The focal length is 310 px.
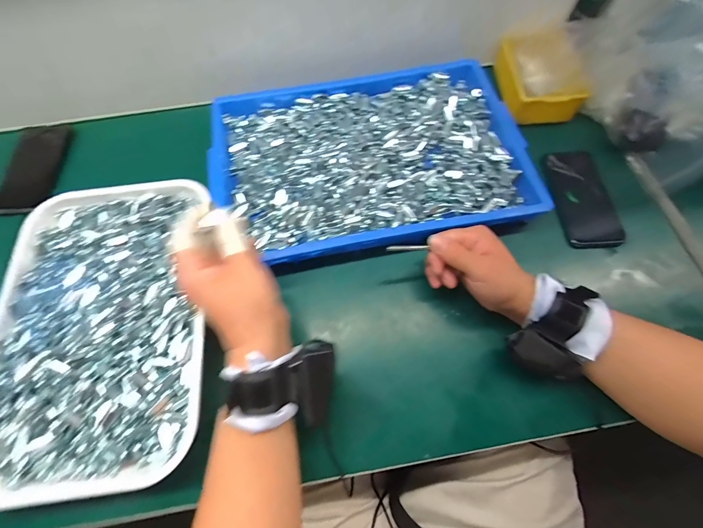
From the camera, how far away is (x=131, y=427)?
315 millimetres

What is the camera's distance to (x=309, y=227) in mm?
422

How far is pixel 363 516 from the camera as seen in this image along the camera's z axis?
1.370 feet

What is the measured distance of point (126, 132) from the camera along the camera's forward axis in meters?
0.556

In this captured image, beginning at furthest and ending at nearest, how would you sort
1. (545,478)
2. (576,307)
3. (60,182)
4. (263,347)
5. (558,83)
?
(558,83), (60,182), (545,478), (576,307), (263,347)

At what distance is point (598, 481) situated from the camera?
612 millimetres

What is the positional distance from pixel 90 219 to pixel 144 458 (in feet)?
1.003

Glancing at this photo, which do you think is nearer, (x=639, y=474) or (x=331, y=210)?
(x=331, y=210)

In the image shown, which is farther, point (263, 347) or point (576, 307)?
point (576, 307)

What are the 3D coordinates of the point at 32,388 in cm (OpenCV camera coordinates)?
(-33.1, 12.9, 32.5)

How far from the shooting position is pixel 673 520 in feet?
1.824

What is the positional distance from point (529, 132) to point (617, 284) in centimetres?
30.2

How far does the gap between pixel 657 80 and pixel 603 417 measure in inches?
14.69

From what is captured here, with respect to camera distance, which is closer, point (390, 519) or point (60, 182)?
point (390, 519)

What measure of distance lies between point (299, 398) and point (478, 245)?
235mm

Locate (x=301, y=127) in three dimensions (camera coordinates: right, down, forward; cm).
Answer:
(-7.7, -21.2, 48.8)

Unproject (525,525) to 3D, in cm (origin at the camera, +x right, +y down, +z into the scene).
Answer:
(22.2, 33.3, 40.0)

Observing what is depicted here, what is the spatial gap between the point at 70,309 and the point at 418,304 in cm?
40.6

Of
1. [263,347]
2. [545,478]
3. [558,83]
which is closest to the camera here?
[263,347]

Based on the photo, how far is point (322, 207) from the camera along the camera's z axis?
17.26 inches

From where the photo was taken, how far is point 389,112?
1.653 feet

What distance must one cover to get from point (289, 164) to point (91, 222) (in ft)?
0.887

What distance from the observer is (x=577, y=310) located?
0.317 metres
